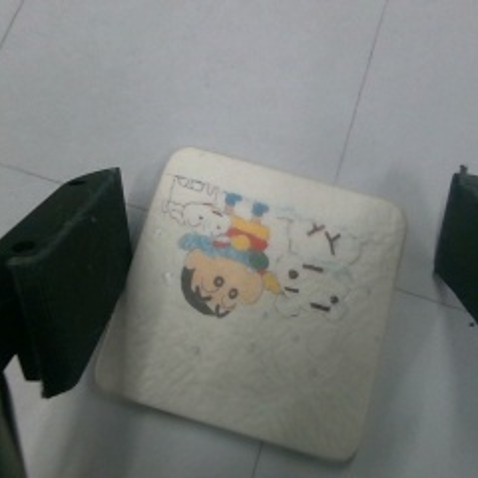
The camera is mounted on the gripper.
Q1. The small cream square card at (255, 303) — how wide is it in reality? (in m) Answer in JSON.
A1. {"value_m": 0.057}

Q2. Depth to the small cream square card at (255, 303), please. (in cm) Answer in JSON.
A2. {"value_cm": 9.4}

